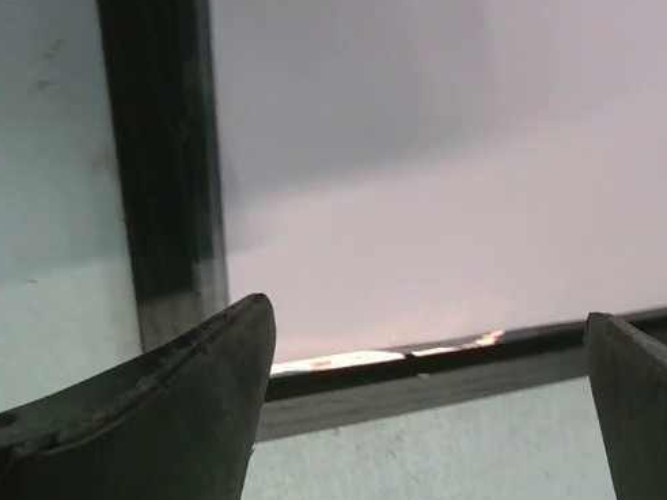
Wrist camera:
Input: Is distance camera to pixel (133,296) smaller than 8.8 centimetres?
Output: No.
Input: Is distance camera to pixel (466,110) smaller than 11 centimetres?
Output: No.
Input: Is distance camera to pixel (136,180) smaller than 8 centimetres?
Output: No.
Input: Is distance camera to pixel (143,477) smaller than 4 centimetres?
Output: No.
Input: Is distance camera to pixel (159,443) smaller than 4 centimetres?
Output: No.
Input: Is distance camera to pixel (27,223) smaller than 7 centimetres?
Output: No.
